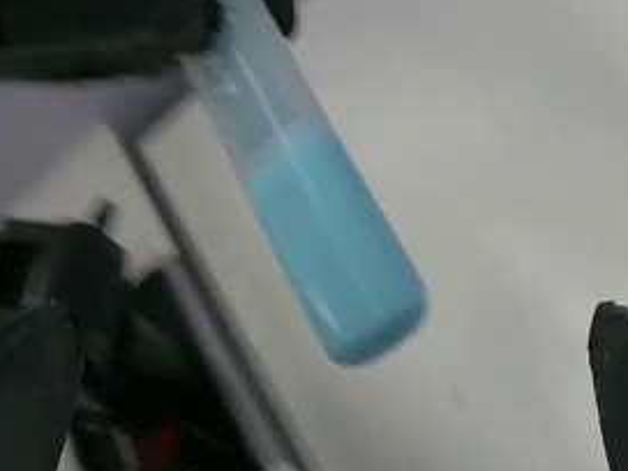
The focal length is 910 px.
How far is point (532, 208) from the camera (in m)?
0.503
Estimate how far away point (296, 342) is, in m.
0.540
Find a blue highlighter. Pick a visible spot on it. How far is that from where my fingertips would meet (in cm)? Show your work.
Where the fingertips would meet: at (330, 327), depth ~ 14.9 cm
Blue highlighter: at (338, 250), depth ~ 16.8 cm
Ahead = object depth - fingertip depth = 16.8 - 14.9 = 1.9 cm
Right of the fingertips ~ 0.1 cm
Down from the fingertips ~ -1.2 cm
Straight-line distance = sqrt(ahead**2 + right**2 + down**2) = sqrt(1.9**2 + 0.1**2 + (-1.2)**2) = 2.2 cm
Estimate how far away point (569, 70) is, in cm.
54.5
